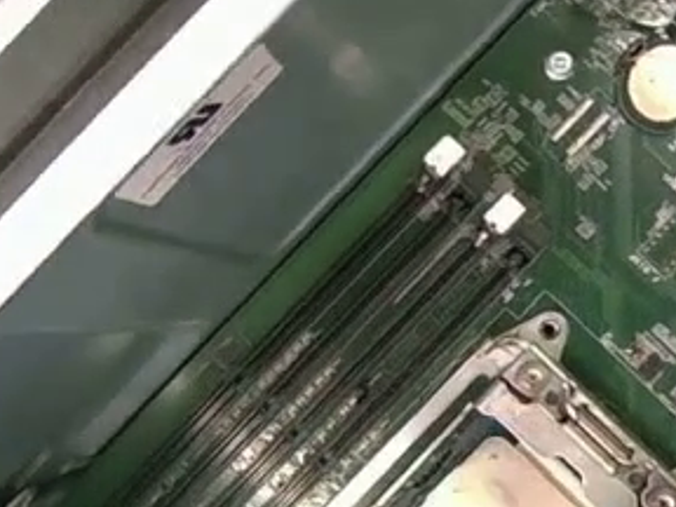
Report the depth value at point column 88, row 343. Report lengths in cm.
Point column 88, row 343 sits about 18.4 centimeters away.
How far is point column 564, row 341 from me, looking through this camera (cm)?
Estimated at 23.8 centimeters.
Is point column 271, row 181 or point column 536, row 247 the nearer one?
Point column 271, row 181 is the nearer one.
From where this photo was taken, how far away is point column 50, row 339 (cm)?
The depth is 16.5 centimeters.
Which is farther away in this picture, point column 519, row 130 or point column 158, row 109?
It's point column 519, row 130.
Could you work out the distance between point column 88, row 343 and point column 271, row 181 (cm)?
Roughly 4.7 centimeters in a straight line.
